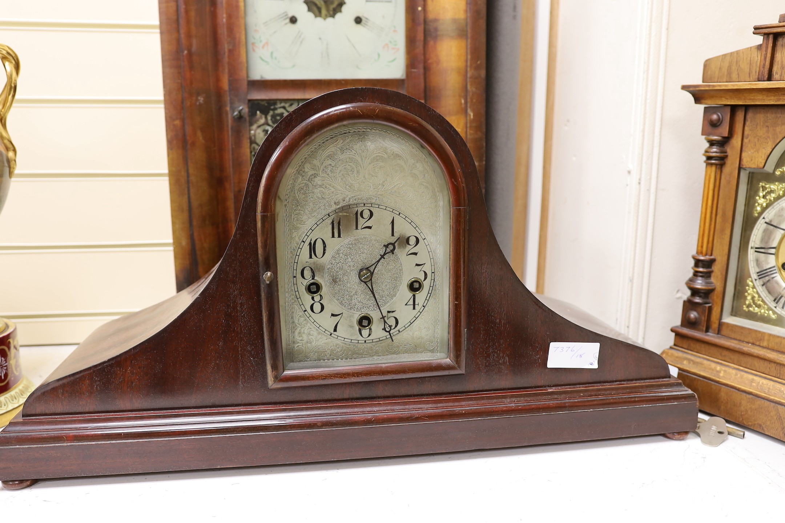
[INFO] the arched glazed bezel width, estimated: 14.3 centimetres.
[INFO] the turned column depth (from camera): 66.1 centimetres.
[INFO] the arched glazed bezel observed depth: 57.0 centimetres.
[INFO] the white price label longest visible dimension: 3.8 centimetres.
